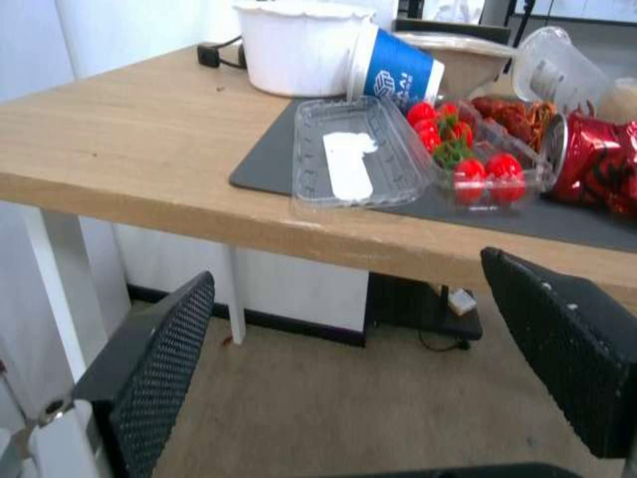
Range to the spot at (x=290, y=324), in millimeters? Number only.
1169
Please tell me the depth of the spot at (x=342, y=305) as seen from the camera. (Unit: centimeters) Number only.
110.9
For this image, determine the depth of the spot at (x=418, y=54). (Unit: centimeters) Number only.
41.3
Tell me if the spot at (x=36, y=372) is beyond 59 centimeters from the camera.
Yes
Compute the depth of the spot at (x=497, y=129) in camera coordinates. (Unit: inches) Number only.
12.2
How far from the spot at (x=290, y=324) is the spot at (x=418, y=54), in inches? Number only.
34.9
